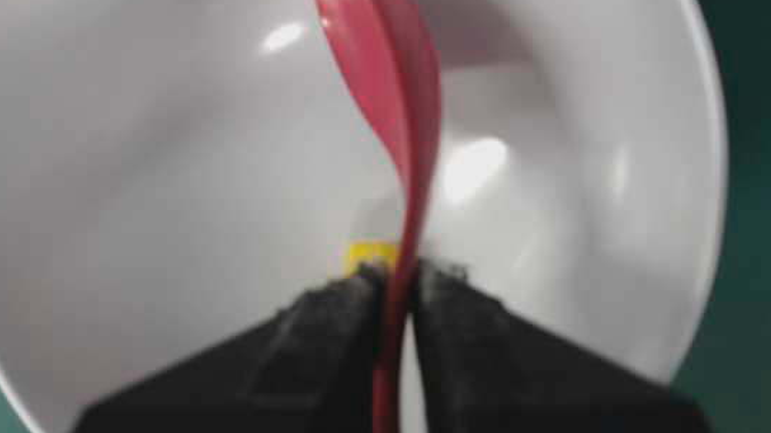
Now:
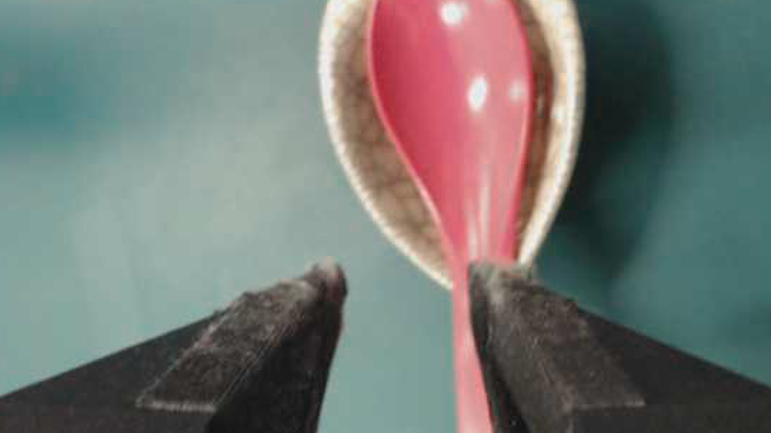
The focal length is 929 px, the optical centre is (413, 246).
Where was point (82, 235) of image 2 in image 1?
out of view
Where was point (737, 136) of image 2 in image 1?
out of view
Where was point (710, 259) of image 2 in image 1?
out of view
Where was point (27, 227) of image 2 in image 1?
out of view
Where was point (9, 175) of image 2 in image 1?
out of view
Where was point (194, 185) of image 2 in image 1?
out of view
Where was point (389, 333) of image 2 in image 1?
out of view
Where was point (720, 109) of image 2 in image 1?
out of view
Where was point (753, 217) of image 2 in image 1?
out of view
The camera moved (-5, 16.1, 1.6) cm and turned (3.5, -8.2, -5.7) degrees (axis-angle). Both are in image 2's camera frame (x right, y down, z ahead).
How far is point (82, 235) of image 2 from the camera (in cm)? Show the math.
Match in image 1: out of view, so can't triangulate
Estimated depth ~ 28.0 cm
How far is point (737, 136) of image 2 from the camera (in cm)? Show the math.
Match in image 1: out of view, so can't triangulate
Estimated depth ~ 21.8 cm
